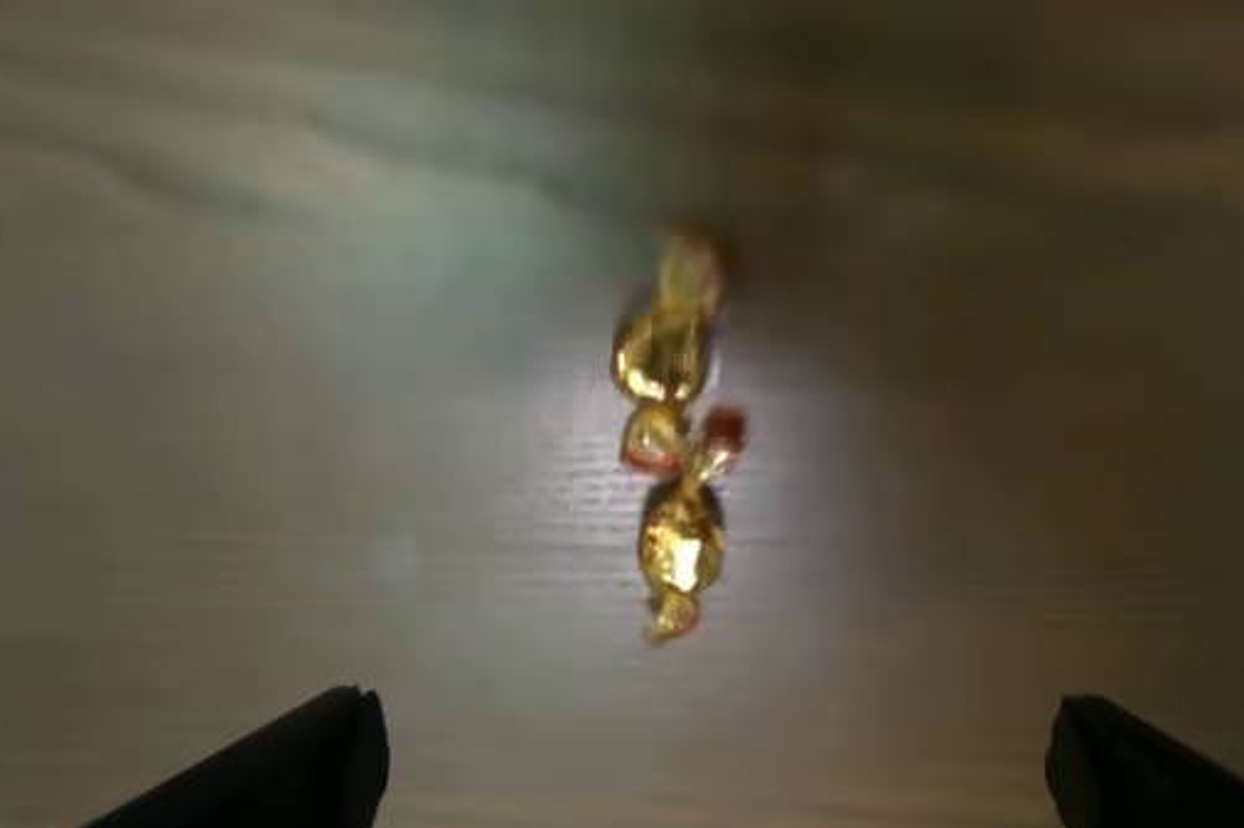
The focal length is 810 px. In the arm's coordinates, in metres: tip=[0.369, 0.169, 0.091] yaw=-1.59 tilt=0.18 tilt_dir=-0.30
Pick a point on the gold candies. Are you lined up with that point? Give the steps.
Gold candies: pixel (669, 468)
Spot straight below the gripper: (712, 440)
Error right in the image ≈ -0.010 m
Error up in the image ≈ -0.005 m
Image right, in the arm's axes = (cos(yaw), sin(yaw)) = (cos(-1.59), sin(-1.59)) = (-0.019, -1.000)
Image up, in the arm's axes = (-sin(yaw), cos(yaw)) = (1.000, -0.019)
Move = error right × image right + error up × image up = -0.010 × (-0.019, -1.000) + (-0.005) × (1.000, -0.019) = (-0.005, 0.010) m
New position = tip + move = (0.369, 0.169) + (-0.005, 0.010) = (0.364, 0.179) m
Length of the move = √((-0.005)² + 0.010²) = 0.011 m
Lined up (within 0.02 m)? 0.011 < 0.02, so yes
